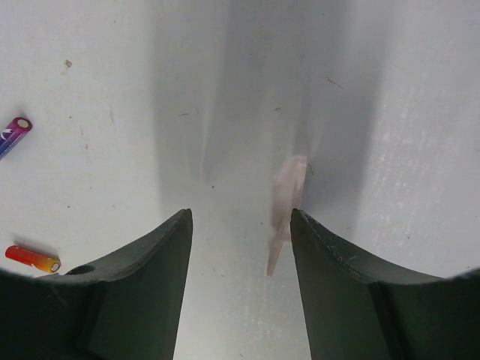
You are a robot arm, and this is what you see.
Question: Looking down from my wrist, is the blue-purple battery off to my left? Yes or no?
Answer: Yes

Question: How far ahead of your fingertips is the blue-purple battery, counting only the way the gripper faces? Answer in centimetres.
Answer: 5.9 centimeters

